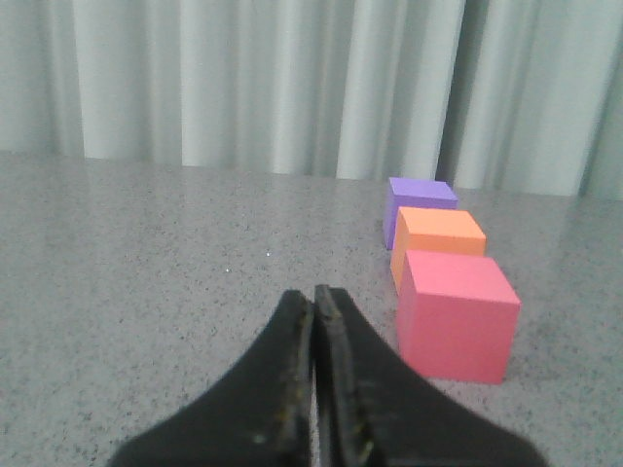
Estimate the camera's range to the point at [245, 27]. (Unit: mm) Answer in a sentence.
=> The distance between the lens and the point at [245, 27] is 668 mm.
Estimate the camera's range to the point at [192, 366]. (Unit: mm) Answer in a sentence.
=> The distance between the lens and the point at [192, 366] is 294 mm.
Estimate the camera's range to the point at [543, 313]. (Unit: mm) Answer in a sentence.
=> The distance between the lens and the point at [543, 313] is 385 mm.
Estimate the camera's range to the point at [409, 125]. (Unit: mm) Answer in a sentence.
=> The distance between the lens and the point at [409, 125] is 701 mm.
Estimate the camera's range to the point at [170, 55]. (Unit: mm) Answer in a sentence.
=> The distance between the lens and the point at [170, 55] is 681 mm.
